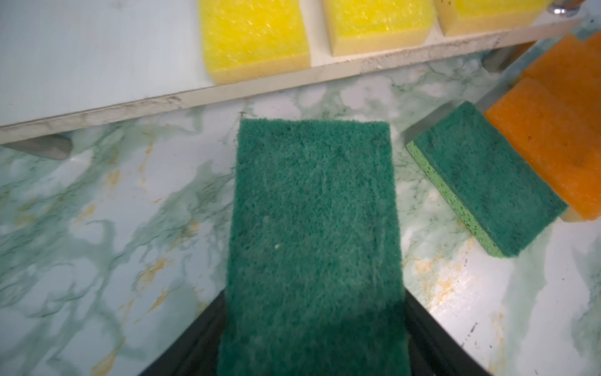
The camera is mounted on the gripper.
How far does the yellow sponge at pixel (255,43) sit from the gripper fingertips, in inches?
Close to 5.5 in.
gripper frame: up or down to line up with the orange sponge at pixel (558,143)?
Move the gripper up.
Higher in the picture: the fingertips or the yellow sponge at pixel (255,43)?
The yellow sponge at pixel (255,43) is higher in the picture.
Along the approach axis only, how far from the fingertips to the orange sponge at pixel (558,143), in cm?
Roughly 11.5 cm ahead of the tips.
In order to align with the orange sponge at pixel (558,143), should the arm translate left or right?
Right.
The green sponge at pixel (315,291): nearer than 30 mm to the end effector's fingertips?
yes
